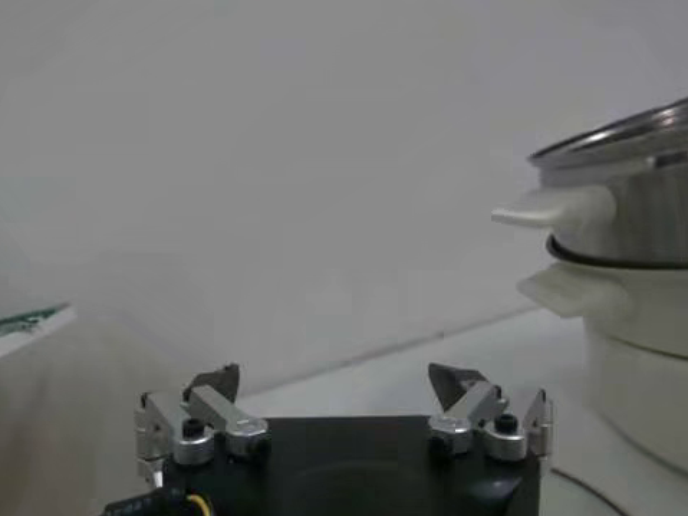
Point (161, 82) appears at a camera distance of 24.5 inches.
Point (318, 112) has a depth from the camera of 24.7 inches.
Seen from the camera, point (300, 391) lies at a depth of 24.5 inches.
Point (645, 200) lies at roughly 10.4 inches from the camera.
